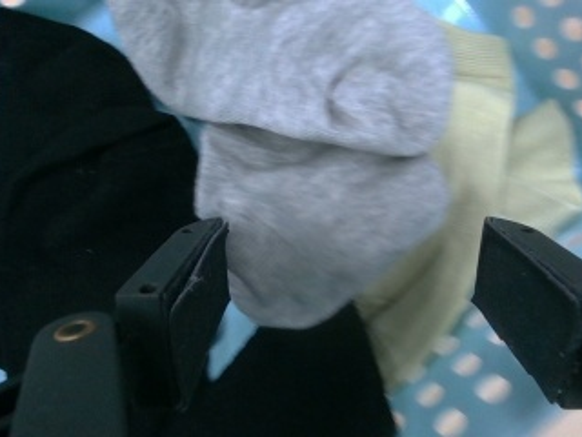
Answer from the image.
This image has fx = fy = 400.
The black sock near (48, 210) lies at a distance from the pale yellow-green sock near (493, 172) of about 7 inches.
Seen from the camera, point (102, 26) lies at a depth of 6 inches.
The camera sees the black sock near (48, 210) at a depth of 6 inches.
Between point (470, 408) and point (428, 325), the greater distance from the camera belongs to point (428, 325).
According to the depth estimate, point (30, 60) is 6 inches from the camera.
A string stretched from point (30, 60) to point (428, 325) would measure 7 inches.
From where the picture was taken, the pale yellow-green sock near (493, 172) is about 6 inches away.
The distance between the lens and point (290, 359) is 6 inches.
